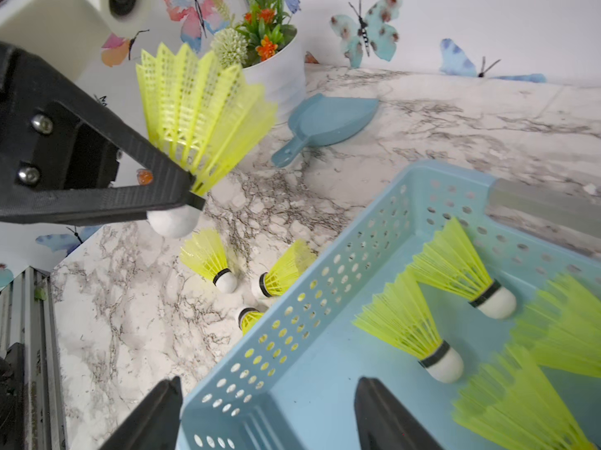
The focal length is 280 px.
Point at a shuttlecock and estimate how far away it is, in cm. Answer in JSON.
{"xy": [449, 266], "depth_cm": 22.7}
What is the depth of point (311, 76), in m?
0.602
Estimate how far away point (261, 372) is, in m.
0.244
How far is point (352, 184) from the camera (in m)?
0.378
